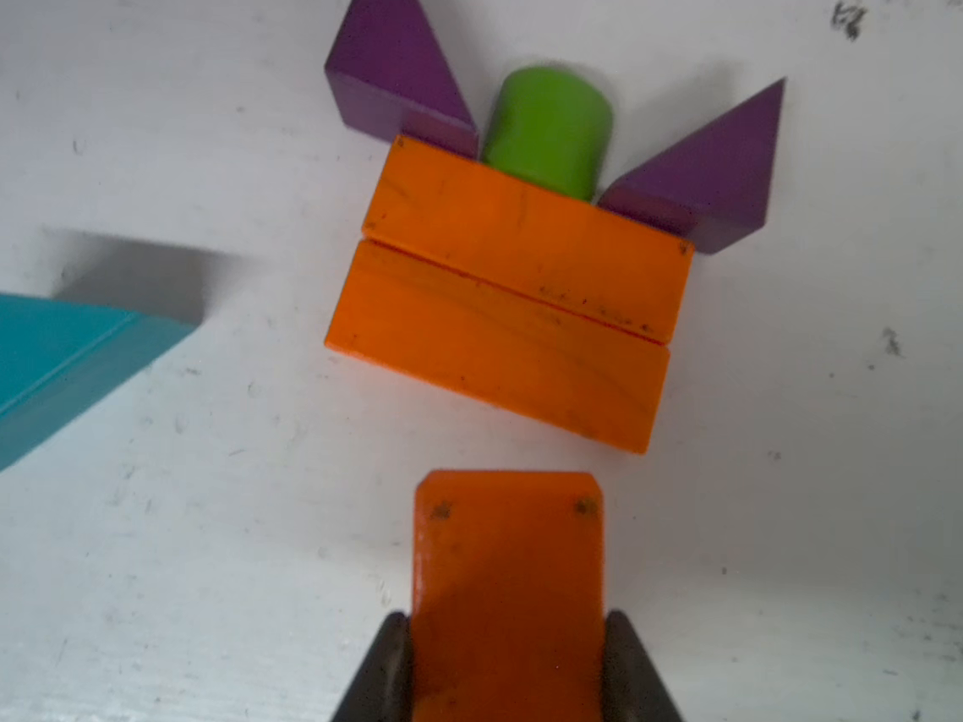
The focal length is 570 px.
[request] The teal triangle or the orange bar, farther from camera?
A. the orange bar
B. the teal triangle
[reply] B
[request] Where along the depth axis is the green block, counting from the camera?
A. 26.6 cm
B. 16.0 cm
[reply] B
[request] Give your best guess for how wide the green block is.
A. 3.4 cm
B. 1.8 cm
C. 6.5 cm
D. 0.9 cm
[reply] A
